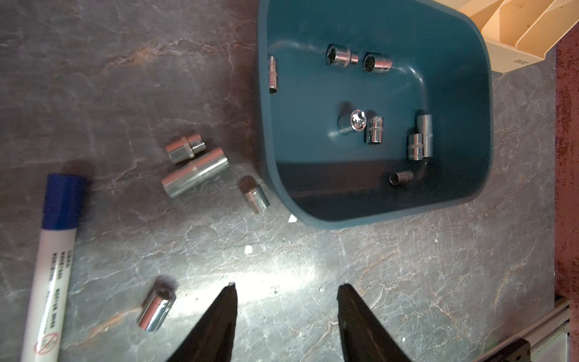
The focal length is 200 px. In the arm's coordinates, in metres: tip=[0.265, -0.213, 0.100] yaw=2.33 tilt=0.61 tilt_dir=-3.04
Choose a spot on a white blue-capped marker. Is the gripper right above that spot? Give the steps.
White blue-capped marker: at (52, 267)
Spot straight below the gripper: (246, 241)
Gap right in the picture ~ -0.119 m
Gap up in the picture ~ 0.003 m
Picture right, in the arm's axes = (cos(yaw), sin(yaw)) = (cos(2.33), sin(2.33)) = (-0.688, 0.725)
Picture up, in the arm's axes = (-sin(yaw), cos(yaw)) = (-0.725, -0.688)
Move = gap right * picture right + gap up * picture up = -0.119 * (-0.688, 0.725) + 0.003 * (-0.725, -0.688) = (0.080, -0.088) m
Target = tip + move = (0.265, -0.213) + (0.080, -0.088) = (0.345, -0.301) m
Length of the move = sqrt(0.080**2 + (-0.088)**2) = 0.119 m
Lined up (within 0.02 m)? 0.119 >= 0.02, so no
